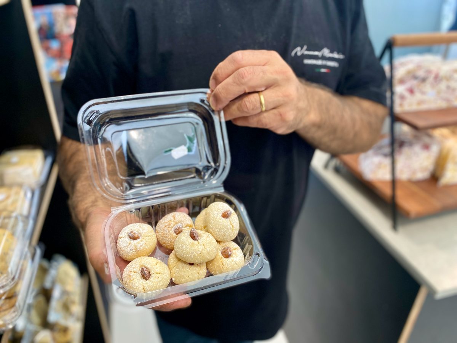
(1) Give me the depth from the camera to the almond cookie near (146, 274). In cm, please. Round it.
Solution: 42
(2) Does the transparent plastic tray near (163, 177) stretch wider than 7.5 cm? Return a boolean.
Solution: True
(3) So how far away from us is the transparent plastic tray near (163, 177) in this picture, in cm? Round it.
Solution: 50
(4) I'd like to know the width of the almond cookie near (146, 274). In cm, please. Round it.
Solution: 5
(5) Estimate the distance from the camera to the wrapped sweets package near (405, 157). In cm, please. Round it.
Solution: 82
